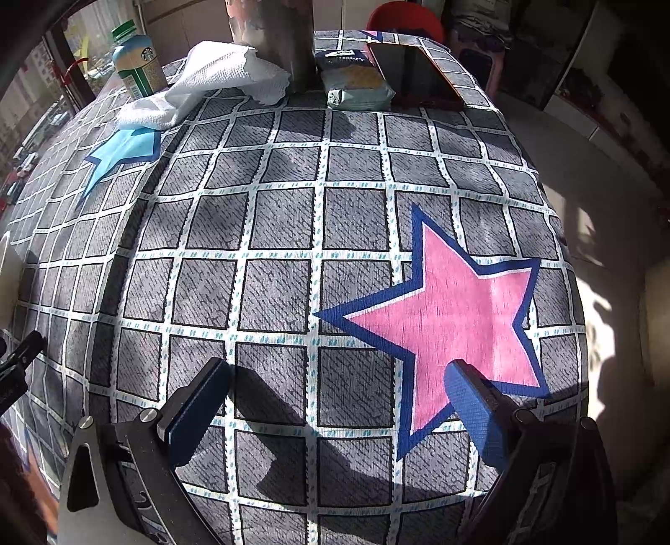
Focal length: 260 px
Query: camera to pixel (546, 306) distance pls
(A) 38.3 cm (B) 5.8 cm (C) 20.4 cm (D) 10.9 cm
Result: (D)
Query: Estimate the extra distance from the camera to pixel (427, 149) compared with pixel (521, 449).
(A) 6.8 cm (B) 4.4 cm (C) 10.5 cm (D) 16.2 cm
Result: (C)
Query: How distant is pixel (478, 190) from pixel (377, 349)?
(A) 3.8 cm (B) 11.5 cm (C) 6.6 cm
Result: (B)
